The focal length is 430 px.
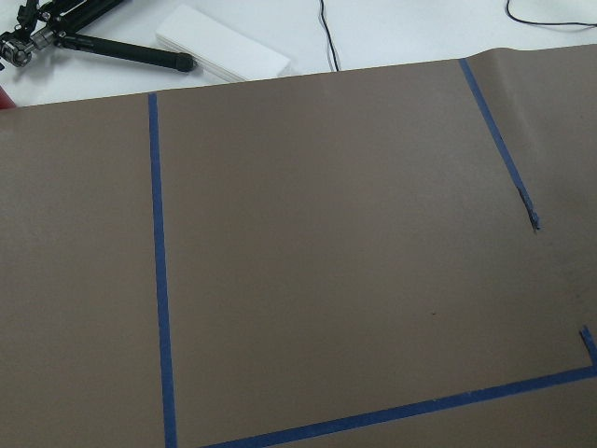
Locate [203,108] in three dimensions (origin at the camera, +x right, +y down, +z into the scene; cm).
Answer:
(-11.4, -14.1, 52.1)

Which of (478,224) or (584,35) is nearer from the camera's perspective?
(478,224)

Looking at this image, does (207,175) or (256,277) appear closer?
(256,277)

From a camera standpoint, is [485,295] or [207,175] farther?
[207,175]

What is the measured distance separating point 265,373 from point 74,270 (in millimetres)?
217

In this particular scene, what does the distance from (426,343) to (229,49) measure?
51.2cm

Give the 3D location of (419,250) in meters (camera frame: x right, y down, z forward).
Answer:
(0.126, 0.025, 0.456)

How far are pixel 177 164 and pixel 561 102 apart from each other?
48.0 cm

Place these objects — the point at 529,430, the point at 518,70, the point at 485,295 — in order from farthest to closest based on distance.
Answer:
the point at 518,70
the point at 485,295
the point at 529,430

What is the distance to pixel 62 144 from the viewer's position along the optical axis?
0.49 m

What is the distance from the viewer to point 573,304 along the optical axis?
438 millimetres

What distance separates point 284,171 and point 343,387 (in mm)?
236

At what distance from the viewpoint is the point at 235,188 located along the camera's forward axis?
47.8cm

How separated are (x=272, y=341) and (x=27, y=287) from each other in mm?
246

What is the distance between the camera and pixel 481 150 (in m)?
0.51

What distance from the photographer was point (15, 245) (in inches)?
17.34

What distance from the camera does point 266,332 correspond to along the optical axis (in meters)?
0.41

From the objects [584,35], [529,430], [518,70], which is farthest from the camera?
[584,35]

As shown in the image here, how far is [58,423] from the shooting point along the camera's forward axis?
1.231 ft

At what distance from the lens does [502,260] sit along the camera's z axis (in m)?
0.46

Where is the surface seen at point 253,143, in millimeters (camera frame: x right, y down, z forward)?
(-53, -96, 503)

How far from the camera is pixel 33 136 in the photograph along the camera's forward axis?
49.4cm

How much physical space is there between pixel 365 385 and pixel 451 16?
0.65m
